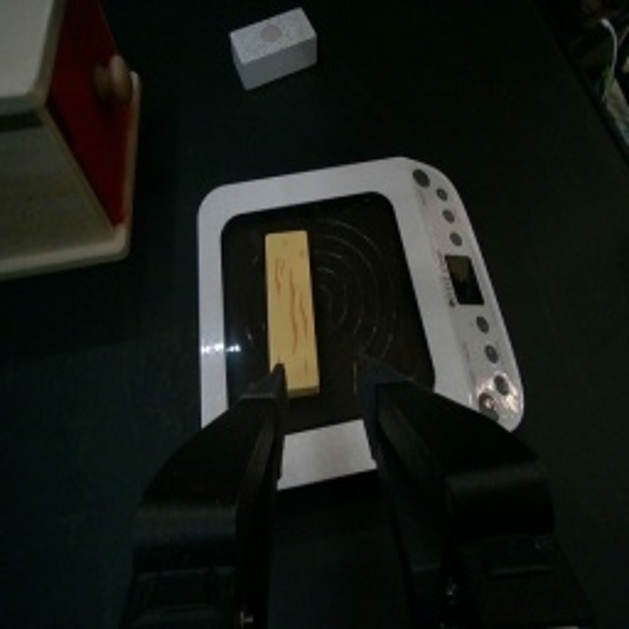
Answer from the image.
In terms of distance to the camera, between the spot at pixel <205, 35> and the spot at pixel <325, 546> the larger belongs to the spot at pixel <205, 35>.
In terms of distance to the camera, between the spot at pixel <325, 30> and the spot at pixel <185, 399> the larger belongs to the spot at pixel <325, 30>.
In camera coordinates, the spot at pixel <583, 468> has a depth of 210 mm.
